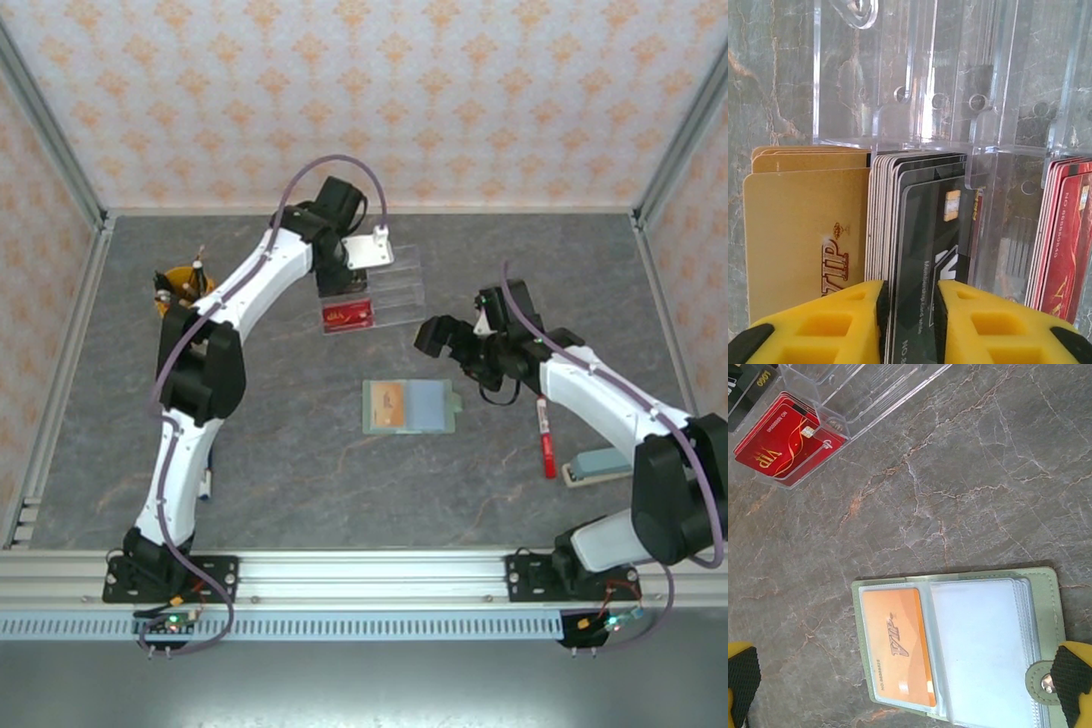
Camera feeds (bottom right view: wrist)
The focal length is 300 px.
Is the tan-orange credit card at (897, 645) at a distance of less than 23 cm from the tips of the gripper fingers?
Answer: yes
